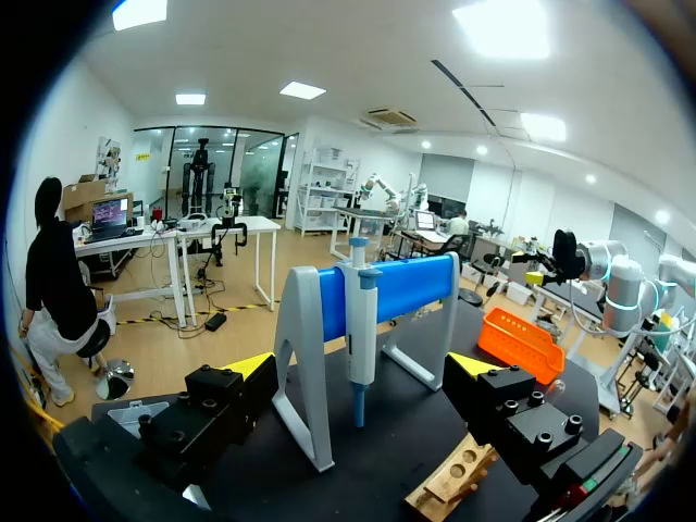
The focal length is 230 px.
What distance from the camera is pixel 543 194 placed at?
353.4 cm

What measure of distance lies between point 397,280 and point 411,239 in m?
1.855

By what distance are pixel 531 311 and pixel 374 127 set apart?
14.998 feet

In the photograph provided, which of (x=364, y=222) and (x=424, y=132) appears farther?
(x=364, y=222)

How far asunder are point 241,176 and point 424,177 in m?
4.869

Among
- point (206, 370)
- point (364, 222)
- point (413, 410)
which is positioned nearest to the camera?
point (206, 370)

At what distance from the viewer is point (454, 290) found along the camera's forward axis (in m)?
0.375

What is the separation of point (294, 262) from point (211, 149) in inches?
146.83

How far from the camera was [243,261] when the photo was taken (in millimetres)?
2767

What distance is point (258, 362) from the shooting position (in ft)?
0.287

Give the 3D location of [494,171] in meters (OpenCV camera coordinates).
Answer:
(3.192, -2.405, 4.417)

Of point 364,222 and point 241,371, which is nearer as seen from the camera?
point 241,371

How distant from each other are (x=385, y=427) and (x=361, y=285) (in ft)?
0.931

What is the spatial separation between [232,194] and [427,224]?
76.34 inches

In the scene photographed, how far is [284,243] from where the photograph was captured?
12.452 ft

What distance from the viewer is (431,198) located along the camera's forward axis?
19.530ft

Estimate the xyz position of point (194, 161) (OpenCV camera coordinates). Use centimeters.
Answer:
(-195.6, -131.7, 197.3)

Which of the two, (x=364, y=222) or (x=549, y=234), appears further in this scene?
(x=364, y=222)

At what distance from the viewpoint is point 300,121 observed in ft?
13.668

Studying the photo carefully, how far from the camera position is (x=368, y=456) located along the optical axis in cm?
26.9

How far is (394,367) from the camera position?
1.568 feet

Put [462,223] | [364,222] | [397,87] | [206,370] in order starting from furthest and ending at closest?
[364,222] → [462,223] → [397,87] → [206,370]

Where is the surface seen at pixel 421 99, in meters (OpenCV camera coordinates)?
(0.874, -2.450, 2.503)
